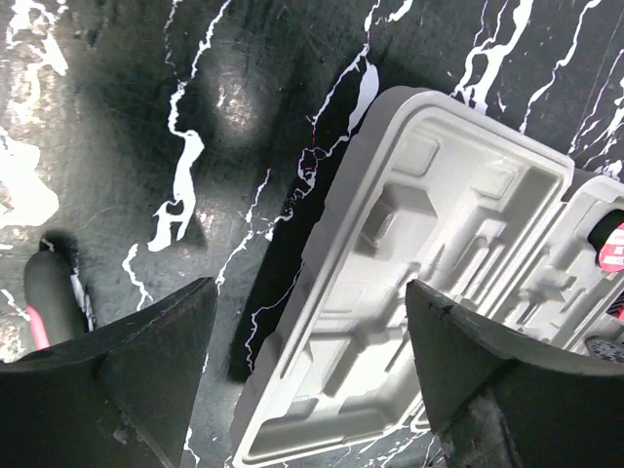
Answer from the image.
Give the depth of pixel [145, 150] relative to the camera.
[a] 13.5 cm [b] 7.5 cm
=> [a] 13.5 cm
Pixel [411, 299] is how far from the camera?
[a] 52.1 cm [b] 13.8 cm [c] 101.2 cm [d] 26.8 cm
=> [b] 13.8 cm
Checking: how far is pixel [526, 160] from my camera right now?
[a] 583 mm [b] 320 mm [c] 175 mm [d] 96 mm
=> [c] 175 mm
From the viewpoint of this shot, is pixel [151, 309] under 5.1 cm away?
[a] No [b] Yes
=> [a] No
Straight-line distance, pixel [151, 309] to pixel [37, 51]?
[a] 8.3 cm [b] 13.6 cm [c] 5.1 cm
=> [a] 8.3 cm
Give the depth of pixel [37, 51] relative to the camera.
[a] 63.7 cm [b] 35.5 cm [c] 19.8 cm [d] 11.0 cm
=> [d] 11.0 cm
